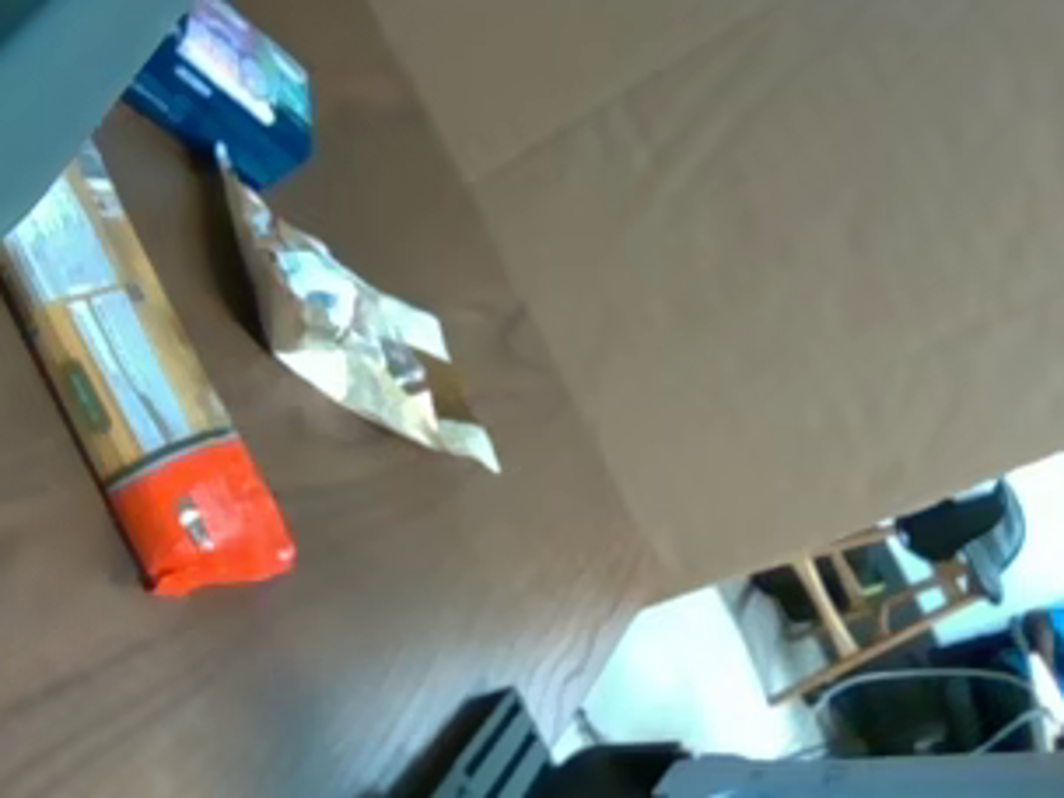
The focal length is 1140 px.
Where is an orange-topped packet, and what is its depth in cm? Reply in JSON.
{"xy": [169, 456], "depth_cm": 49.4}
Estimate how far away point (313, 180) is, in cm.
78.1
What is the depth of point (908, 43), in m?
0.843
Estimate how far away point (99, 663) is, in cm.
45.9
